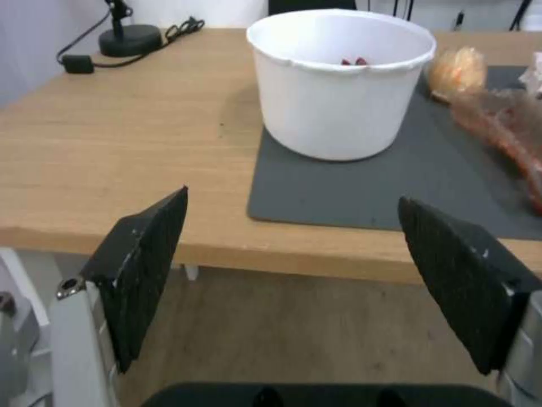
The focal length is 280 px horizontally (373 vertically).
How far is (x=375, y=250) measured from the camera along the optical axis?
0.849 ft

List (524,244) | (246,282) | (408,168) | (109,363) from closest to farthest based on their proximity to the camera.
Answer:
1. (109,363)
2. (524,244)
3. (408,168)
4. (246,282)

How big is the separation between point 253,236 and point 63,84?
1.648 feet

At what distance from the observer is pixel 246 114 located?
43.5cm

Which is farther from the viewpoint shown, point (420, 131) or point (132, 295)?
point (420, 131)

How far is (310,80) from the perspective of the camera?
11.08 inches

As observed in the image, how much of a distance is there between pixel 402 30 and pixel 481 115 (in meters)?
0.130

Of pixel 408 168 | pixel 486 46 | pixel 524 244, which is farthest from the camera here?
pixel 486 46

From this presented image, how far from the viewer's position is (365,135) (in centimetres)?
31.7

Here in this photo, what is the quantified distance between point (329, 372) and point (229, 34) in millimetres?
887

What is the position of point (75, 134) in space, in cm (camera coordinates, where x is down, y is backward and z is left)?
(-7.7, -40.6, 29.2)

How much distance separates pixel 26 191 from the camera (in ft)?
1.050

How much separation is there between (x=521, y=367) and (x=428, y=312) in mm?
1225

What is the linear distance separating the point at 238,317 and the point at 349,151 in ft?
2.974

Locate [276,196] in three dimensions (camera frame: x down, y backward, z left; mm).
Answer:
(-6, -304, -6)

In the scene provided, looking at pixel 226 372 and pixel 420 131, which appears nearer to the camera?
pixel 420 131

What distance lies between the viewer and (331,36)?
437mm

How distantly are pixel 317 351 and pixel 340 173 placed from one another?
829 millimetres

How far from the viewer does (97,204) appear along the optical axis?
306 mm

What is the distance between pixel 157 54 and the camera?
0.639 metres

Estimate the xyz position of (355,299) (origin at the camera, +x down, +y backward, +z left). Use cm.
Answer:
(30.4, -115.0, -35.7)

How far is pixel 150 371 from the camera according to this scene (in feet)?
3.227

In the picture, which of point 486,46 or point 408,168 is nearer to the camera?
point 408,168
